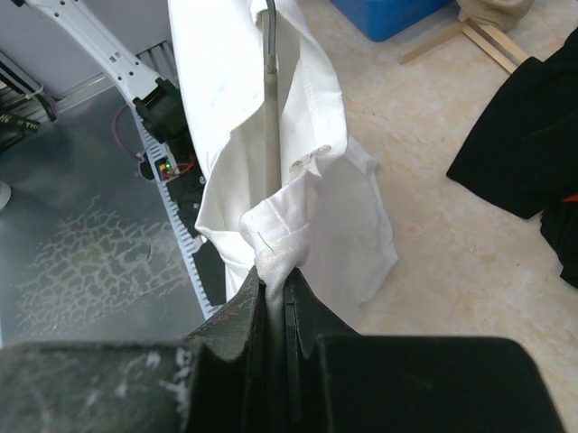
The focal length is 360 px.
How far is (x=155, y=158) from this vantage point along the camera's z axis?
68.0 centimetres

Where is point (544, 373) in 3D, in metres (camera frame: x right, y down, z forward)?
(0.323, 0.194, 0.442)

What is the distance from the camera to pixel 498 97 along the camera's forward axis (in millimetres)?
572

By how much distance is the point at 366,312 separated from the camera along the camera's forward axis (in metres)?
0.509

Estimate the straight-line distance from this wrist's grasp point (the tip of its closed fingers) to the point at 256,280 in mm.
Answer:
33

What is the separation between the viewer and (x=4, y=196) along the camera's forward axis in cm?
69.4

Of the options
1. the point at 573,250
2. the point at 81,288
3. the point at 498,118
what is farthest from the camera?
the point at 81,288

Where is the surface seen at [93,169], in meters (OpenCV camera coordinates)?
(-0.389, -0.100, 0.700)

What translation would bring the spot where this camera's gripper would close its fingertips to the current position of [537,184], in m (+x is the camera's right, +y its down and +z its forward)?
(0.320, -0.065, 0.296)

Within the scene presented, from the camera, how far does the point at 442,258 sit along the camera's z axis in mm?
518

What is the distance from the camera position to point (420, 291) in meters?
0.506

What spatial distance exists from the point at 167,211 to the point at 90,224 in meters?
0.153

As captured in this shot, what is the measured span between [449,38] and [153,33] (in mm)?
627

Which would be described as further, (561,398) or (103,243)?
(103,243)

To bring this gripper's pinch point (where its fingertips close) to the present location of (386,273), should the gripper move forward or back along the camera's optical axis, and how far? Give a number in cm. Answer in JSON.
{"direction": "forward", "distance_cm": 36.8}

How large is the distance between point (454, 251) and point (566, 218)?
5.98 inches

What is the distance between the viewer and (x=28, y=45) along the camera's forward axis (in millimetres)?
693

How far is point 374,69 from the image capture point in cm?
67.0

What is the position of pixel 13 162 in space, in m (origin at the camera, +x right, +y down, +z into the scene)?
(-0.589, -0.121, 0.747)

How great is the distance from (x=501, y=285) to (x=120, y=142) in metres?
0.719

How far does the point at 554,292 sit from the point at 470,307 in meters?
0.111

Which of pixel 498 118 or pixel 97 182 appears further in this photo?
pixel 97 182

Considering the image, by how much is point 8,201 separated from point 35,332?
0.293m

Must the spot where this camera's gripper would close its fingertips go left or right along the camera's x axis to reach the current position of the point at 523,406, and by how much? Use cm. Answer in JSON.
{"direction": "right", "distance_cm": 2.4}

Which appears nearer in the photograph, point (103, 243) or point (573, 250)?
point (573, 250)

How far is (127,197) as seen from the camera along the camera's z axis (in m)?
0.658

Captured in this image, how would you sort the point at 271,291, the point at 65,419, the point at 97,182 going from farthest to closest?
the point at 97,182 → the point at 271,291 → the point at 65,419
